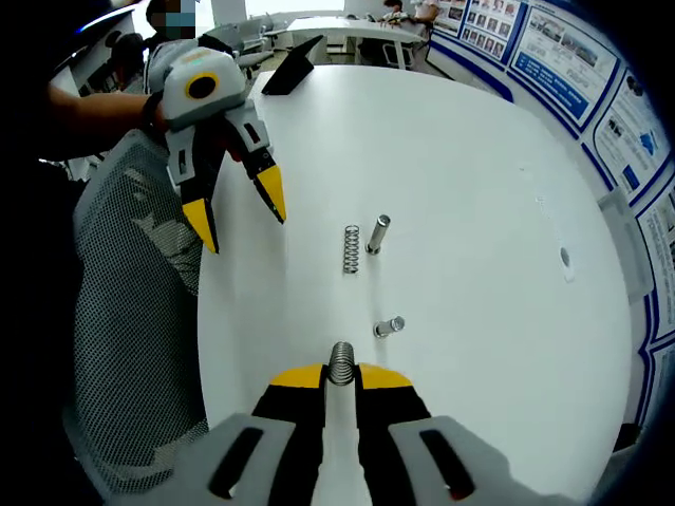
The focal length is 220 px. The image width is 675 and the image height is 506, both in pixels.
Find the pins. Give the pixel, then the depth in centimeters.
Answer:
[377, 235], 20.9 centimeters

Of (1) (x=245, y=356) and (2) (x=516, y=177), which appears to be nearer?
(1) (x=245, y=356)

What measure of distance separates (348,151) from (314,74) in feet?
1.264

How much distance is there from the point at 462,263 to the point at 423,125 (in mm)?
293

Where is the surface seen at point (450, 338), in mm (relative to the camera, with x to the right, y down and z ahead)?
(122, 92, 206)

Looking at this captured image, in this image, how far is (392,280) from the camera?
23.2 cm

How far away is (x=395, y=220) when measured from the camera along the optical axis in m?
0.265

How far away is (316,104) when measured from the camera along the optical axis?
384 mm

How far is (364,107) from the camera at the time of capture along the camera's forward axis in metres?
0.382

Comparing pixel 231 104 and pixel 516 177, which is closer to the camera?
pixel 231 104

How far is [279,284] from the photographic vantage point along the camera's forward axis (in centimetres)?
22.7

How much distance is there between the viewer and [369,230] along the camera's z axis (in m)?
0.257

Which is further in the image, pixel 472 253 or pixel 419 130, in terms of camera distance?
pixel 419 130

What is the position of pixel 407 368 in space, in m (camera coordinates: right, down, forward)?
(0.069, 0.115, 0.194)

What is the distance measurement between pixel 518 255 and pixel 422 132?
273 mm

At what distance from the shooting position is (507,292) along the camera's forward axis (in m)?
0.229

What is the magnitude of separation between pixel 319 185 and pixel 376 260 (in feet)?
0.410

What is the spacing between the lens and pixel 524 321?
211mm
